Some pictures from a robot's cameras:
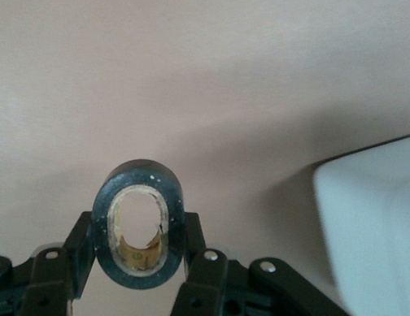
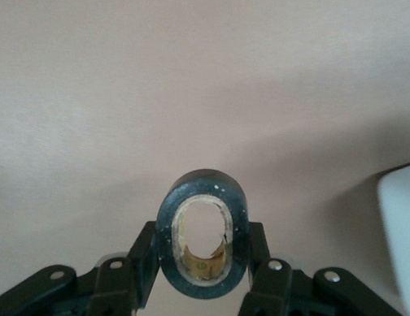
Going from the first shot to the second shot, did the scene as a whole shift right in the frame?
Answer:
Yes
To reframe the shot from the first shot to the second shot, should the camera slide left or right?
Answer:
Left
